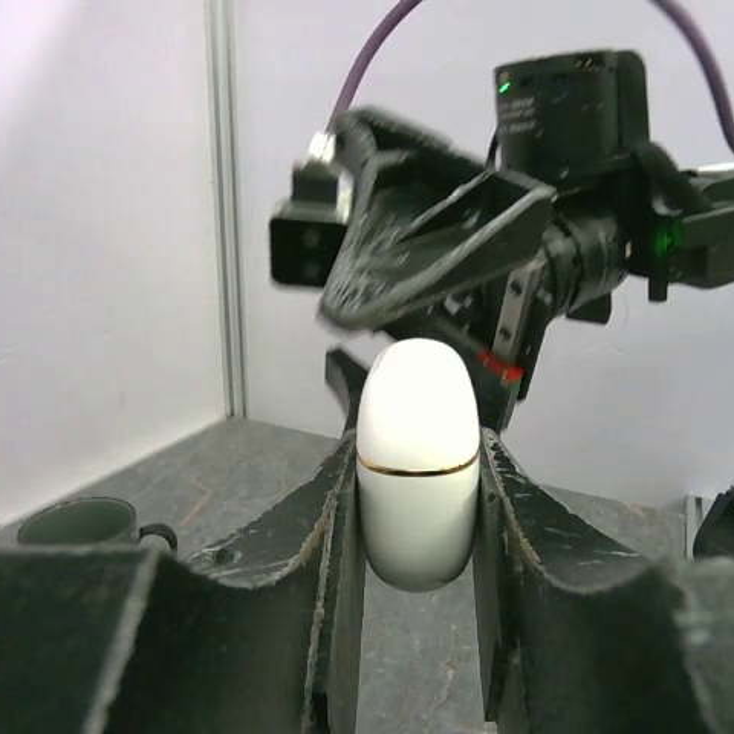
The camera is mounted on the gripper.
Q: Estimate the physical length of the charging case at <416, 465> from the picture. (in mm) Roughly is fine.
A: About 48 millimetres.
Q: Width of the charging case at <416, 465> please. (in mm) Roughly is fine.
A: About 22 millimetres.
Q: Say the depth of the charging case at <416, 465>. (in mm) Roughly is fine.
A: About 99 millimetres.
